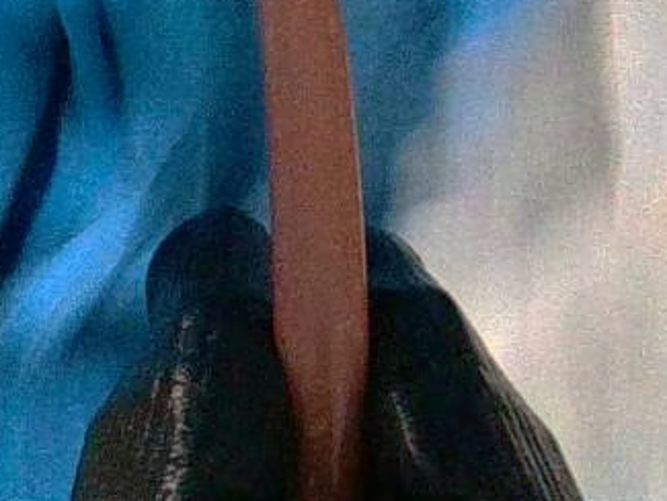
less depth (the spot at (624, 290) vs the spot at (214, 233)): the spot at (214, 233)
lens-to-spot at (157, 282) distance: 3.1 inches
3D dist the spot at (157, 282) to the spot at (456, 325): 1.1 inches
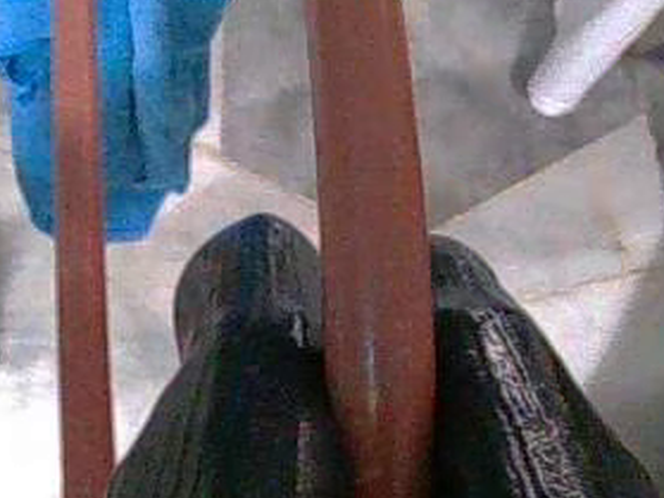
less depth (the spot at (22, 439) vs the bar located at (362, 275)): the bar located at (362, 275)
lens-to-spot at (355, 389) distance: 2.6 inches
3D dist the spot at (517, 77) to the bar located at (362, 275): 38.4 inches
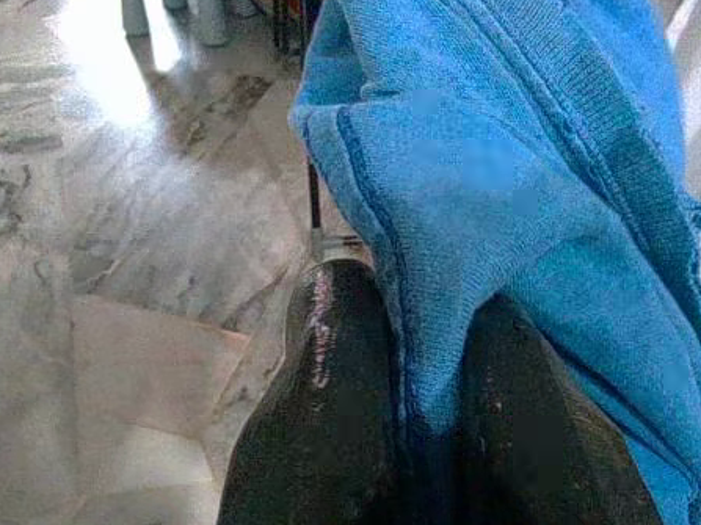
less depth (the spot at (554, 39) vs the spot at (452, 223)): the spot at (452, 223)
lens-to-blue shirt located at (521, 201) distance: 3.3 inches
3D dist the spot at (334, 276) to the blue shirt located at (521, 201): 1.1 inches
